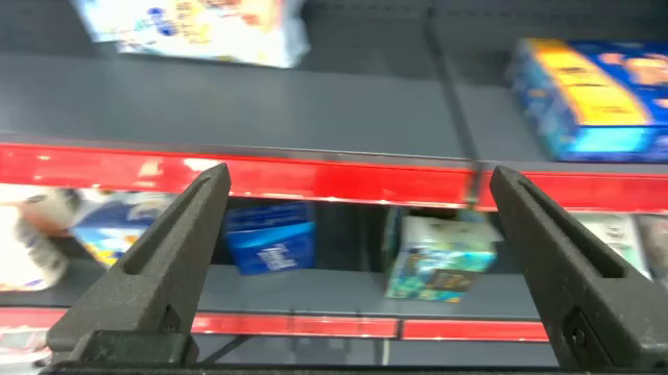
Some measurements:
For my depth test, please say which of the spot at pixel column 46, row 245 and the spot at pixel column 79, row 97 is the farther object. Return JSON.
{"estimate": "spot at pixel column 46, row 245"}
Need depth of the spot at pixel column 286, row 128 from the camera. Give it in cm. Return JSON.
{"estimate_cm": 33.3}
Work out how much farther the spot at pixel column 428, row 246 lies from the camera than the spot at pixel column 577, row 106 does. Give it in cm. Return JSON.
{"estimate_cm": 20.2}
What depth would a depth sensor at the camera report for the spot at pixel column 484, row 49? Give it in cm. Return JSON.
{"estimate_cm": 45.4}
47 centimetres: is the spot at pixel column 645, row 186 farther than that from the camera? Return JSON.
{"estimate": false}
